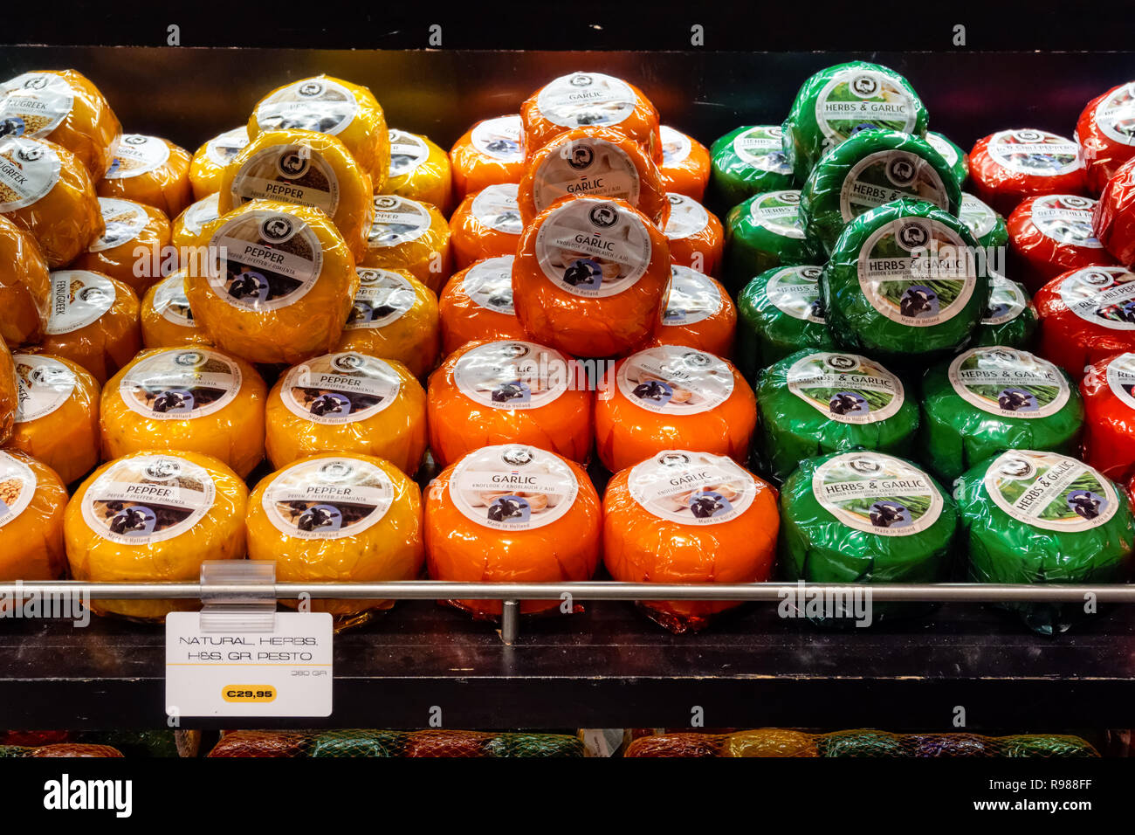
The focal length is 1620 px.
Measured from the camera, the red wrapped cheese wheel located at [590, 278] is 45 inches away.
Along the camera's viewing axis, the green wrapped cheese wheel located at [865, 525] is 41 inches out.
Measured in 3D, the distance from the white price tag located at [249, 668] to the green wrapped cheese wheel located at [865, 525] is 16 inches.
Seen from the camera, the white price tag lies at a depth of 39 inches.
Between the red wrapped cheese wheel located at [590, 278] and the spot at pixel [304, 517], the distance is 11 inches.
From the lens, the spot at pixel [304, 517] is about 41 inches away.
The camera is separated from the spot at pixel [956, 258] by 46 inches.
